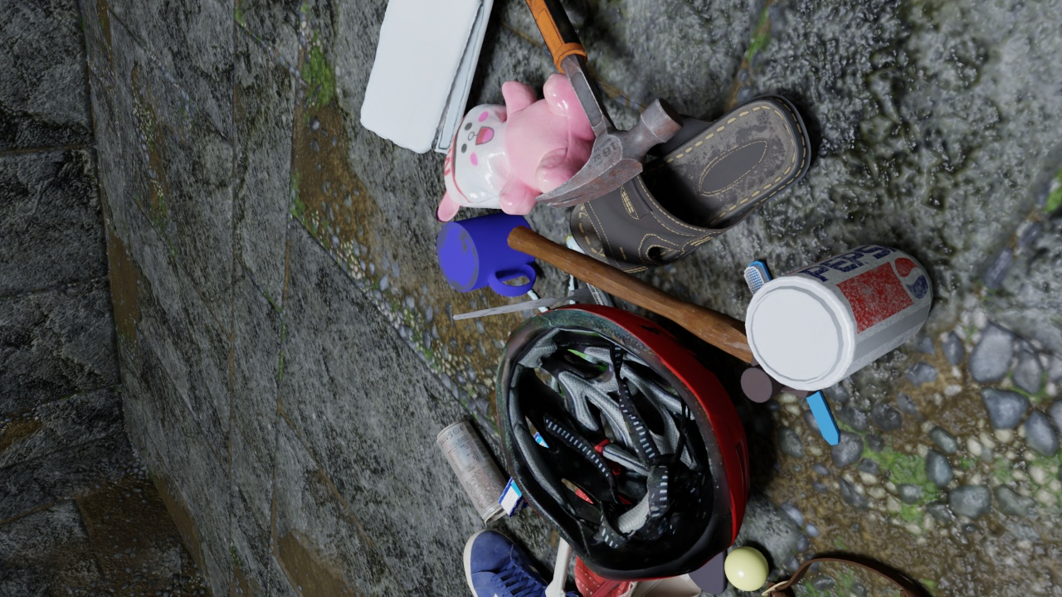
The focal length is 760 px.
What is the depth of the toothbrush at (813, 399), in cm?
64.3
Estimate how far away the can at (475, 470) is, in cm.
103.4
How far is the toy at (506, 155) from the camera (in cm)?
79.8
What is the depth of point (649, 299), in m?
0.64
